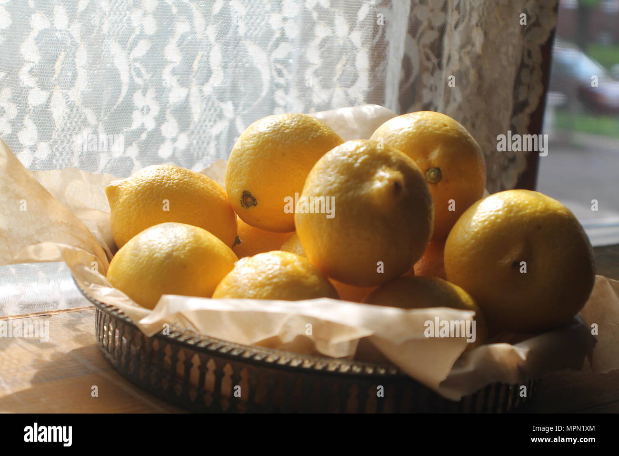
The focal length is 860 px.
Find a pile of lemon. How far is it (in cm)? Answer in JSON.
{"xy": [352, 226], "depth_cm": 41.5}
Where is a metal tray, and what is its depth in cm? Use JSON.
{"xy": [271, 377], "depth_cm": 39.2}
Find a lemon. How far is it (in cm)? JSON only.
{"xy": [521, 260], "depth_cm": 42.3}
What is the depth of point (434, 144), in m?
0.479
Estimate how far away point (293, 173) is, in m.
0.484
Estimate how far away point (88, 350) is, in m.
0.489
